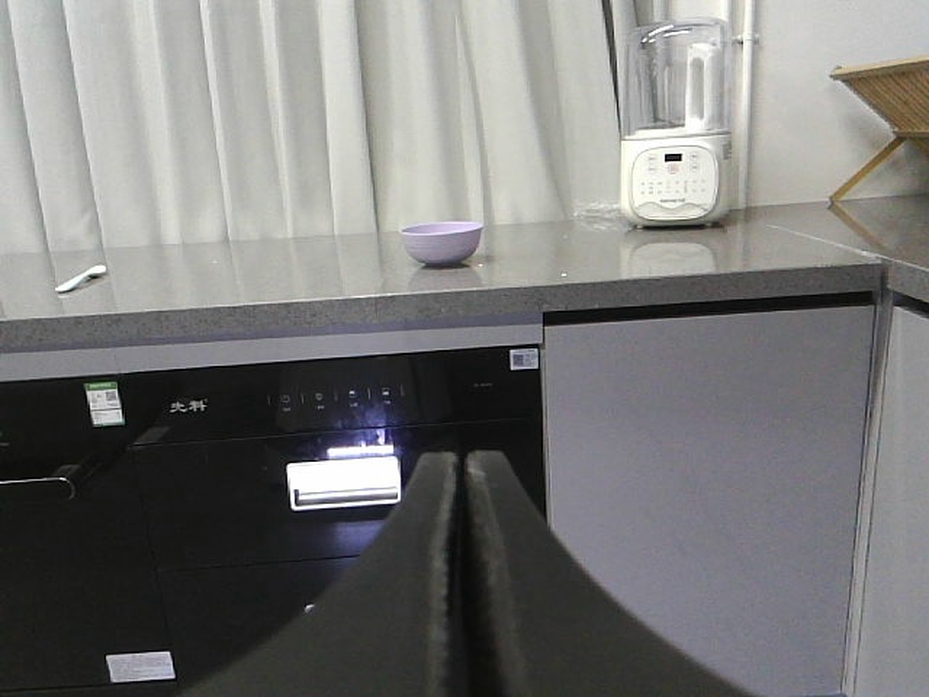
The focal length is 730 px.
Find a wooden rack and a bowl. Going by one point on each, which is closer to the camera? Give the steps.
Wooden rack: at (891, 87), depth ≈ 133.5 cm
Bowl: at (446, 243), depth ≈ 109.2 cm
Compare the depths: 109.2 < 133.5
Closer: bowl
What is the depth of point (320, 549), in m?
1.09
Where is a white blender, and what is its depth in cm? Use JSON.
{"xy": [675, 177], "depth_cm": 130.1}
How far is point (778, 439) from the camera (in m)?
1.05
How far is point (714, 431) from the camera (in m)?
1.04
